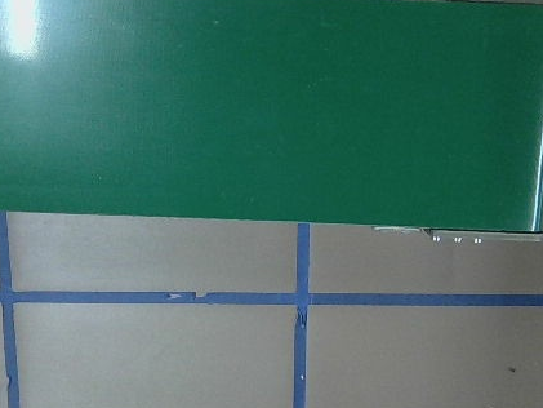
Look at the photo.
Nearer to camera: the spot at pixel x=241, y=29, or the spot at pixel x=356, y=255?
spot at pixel x=241, y=29

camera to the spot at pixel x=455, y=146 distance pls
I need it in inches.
15.8

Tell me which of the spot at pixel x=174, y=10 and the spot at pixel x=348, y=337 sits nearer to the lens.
spot at pixel x=174, y=10

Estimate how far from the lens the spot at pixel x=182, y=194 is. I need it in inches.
16.1

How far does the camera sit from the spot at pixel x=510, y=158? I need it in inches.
15.8

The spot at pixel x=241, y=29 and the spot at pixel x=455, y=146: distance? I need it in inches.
6.4

